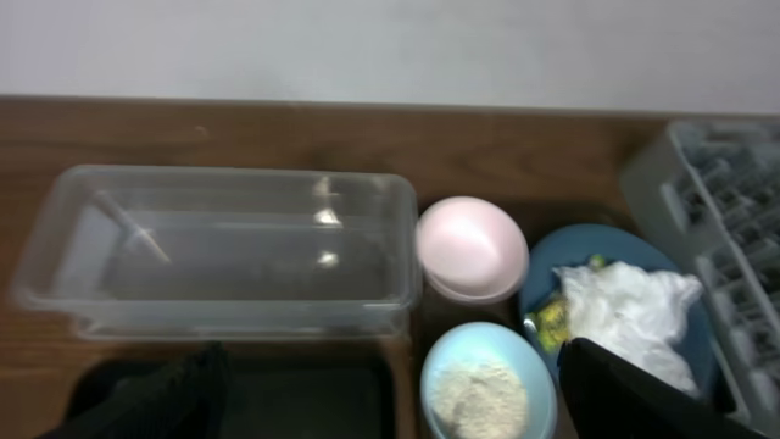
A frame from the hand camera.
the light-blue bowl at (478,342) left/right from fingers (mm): right by 85
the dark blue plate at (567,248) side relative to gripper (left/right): right
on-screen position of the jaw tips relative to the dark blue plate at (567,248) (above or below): below
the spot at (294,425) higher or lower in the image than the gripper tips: lower
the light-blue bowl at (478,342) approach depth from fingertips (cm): 23.1
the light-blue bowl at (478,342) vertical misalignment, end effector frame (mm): down by 212
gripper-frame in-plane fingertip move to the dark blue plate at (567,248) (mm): right by 205, down by 163
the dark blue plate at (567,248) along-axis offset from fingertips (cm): 33.3
